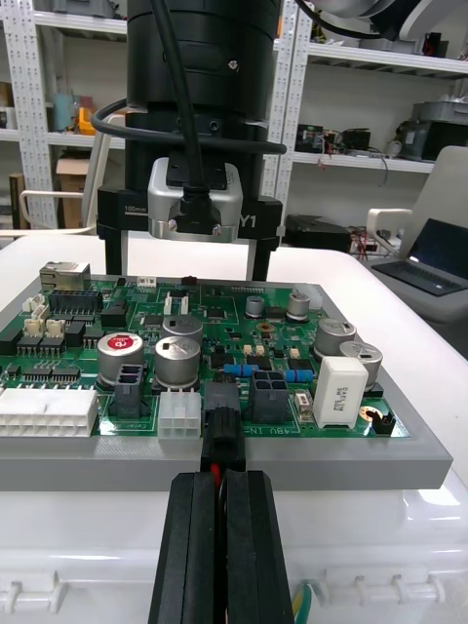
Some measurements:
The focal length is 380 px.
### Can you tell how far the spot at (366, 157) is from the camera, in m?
2.43 meters.

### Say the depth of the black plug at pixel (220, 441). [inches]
4 inches.

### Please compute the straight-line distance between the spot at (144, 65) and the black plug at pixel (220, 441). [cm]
20 centimeters.

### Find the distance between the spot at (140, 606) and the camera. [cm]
16 centimeters.

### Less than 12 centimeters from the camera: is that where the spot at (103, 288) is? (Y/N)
N.

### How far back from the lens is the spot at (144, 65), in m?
0.21 meters.

